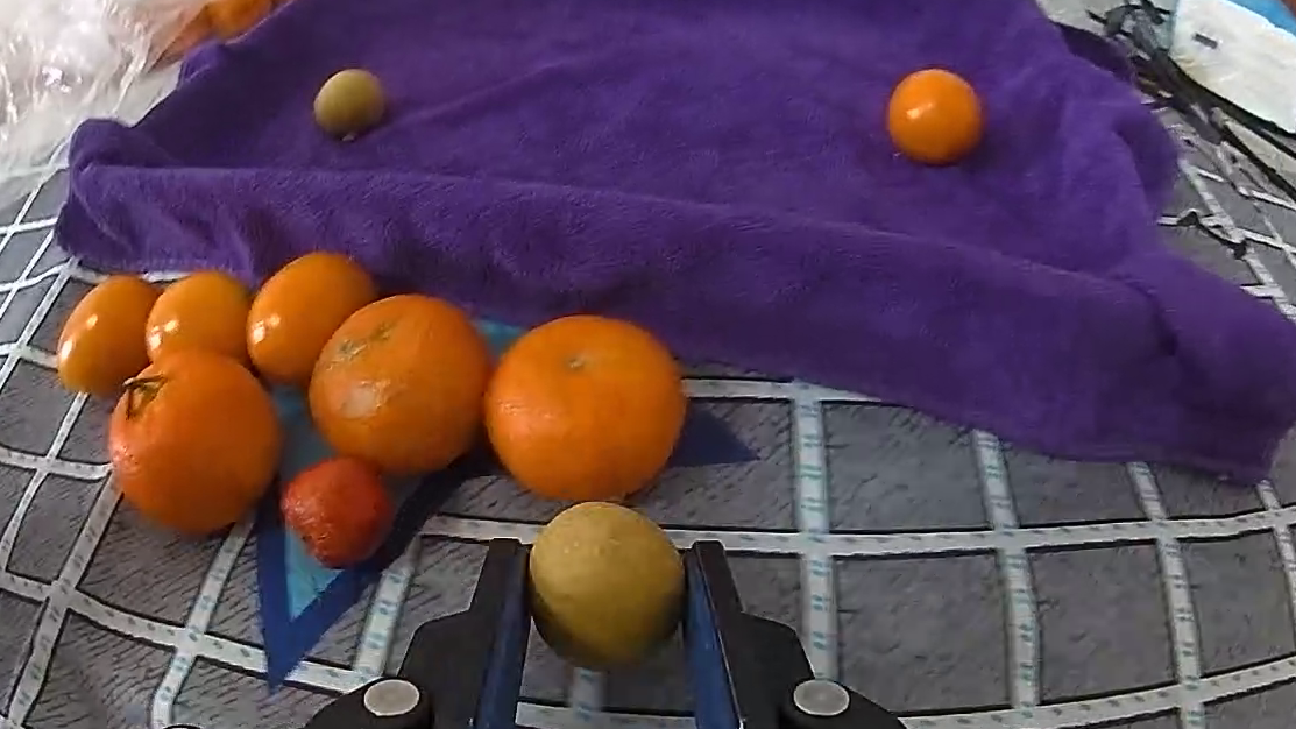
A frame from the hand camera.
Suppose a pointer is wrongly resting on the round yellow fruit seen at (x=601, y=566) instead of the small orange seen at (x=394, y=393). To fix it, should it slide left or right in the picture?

Left

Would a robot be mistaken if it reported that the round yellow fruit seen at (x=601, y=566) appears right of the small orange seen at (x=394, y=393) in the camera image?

No

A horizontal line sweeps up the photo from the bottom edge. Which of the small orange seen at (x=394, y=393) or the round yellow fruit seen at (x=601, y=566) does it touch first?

The round yellow fruit

